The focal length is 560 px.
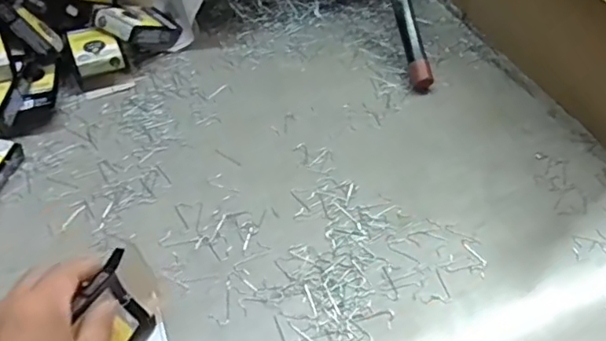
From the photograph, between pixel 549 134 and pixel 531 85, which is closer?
pixel 549 134

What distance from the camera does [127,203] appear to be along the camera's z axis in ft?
1.76

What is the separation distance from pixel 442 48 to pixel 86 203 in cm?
49.0

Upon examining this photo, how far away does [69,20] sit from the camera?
2.191 ft

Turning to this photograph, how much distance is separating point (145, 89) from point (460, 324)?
16.79 inches

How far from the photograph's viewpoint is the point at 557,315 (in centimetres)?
47.1

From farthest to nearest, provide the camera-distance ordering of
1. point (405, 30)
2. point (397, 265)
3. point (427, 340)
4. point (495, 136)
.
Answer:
point (405, 30), point (495, 136), point (397, 265), point (427, 340)

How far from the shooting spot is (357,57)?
72.0 centimetres

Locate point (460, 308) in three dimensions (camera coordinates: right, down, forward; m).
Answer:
(0.135, 0.117, 0.470)

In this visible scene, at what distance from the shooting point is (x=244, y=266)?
1.604 ft

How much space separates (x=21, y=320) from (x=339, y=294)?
0.24m

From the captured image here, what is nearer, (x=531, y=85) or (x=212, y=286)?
(x=212, y=286)

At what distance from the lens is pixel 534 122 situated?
2.125 ft

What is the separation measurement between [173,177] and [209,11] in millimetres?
296

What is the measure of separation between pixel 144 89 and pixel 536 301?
0.47 m

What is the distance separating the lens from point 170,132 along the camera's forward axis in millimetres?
605

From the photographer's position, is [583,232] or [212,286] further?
[583,232]

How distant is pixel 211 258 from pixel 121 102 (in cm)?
24.1

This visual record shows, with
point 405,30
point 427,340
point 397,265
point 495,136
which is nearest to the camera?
point 427,340

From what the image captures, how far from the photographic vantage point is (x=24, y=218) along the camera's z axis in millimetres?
517

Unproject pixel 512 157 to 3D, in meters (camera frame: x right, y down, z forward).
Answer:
(0.233, -0.014, 0.601)

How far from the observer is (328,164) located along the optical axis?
578 millimetres

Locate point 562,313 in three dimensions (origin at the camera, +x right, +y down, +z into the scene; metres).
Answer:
(0.226, 0.125, 0.471)
